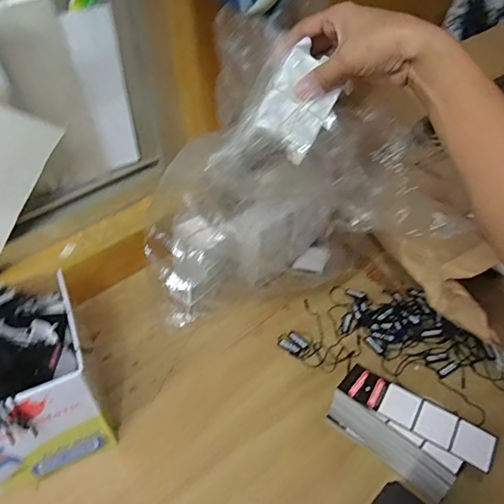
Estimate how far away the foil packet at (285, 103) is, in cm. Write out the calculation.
Endpoints: (326, 56), (271, 138)
Real span ≈ 8.2 cm
Span in pixels = √((326 - 271)² + (138 - 56)²) = 99 px
Focal length ≈ 460 px
Distance from the camera = focal length × real span / span in pixels = 460 × 8.2 / 99 = 38.1 cm
